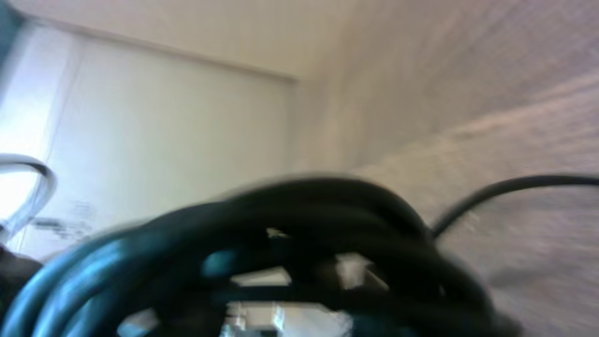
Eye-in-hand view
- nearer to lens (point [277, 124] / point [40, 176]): Point [40, 176].
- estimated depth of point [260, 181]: 943 millimeters.
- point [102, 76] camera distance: 852 millimeters.
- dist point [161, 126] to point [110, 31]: 285 millimeters.
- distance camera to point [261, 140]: 971 millimeters.
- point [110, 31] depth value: 823 millimeters.
